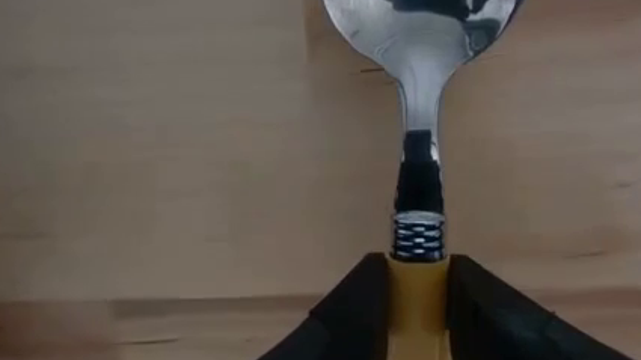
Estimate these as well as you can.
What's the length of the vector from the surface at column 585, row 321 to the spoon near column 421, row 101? 8.5 cm
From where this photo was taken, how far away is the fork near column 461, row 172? I don't see the fork anywhere in the frame.
